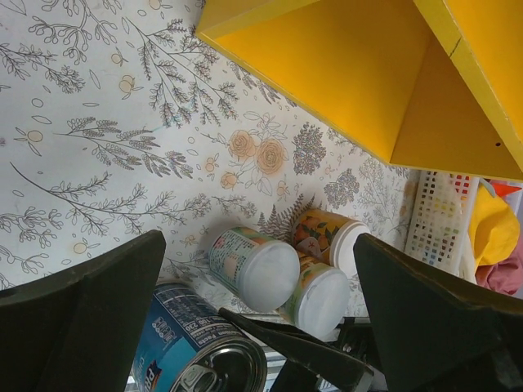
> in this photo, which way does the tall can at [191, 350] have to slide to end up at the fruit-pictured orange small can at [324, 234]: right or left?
Right
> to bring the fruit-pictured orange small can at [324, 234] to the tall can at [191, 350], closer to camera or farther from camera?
Closer
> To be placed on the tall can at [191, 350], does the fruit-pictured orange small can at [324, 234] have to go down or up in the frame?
Down
